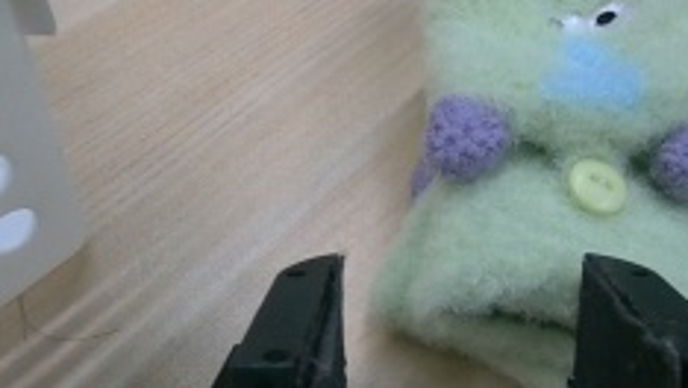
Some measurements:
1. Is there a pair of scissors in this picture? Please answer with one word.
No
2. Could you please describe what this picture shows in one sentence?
A fuzzy, pale green plush-like item with purple knitted bumps, a light blue patch and a yellow-green button lies on a light wood-grain surface, with black gripper fingers in front and part of a pale object at the left.
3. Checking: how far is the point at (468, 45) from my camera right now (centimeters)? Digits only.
13.7
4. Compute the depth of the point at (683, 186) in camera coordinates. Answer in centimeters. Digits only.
11.9
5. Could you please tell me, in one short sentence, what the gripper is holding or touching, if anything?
The gripper's fingers are open and don't appear to be holding anything.
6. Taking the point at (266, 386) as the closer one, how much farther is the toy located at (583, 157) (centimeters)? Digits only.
5.4
